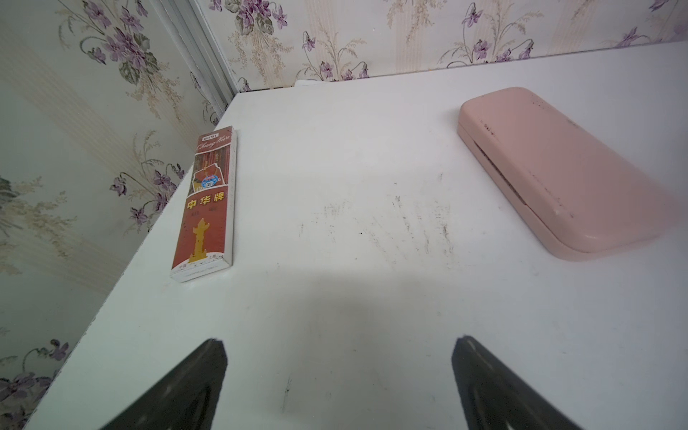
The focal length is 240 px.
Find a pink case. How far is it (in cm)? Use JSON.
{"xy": [558, 174], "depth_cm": 17.6}
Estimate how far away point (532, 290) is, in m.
0.16
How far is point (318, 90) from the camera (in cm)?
36.8
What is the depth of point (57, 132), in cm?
23.8
